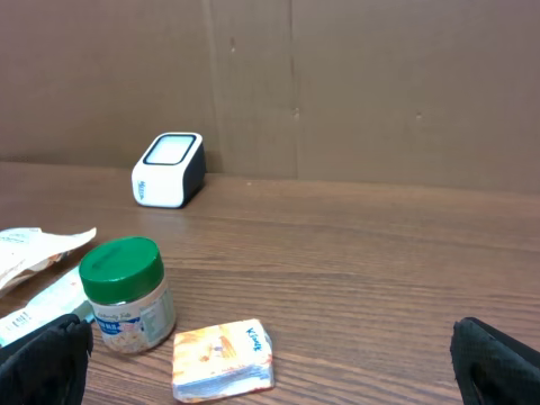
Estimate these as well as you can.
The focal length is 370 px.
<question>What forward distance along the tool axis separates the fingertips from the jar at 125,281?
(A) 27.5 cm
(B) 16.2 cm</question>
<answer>(B) 16.2 cm</answer>
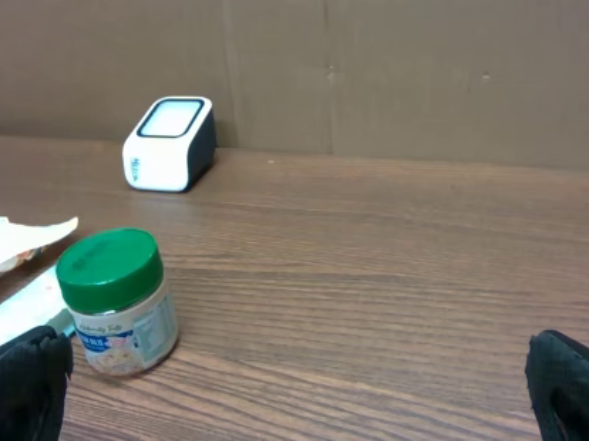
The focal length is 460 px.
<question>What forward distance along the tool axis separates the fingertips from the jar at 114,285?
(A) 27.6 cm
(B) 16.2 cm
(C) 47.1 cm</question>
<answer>(B) 16.2 cm</answer>
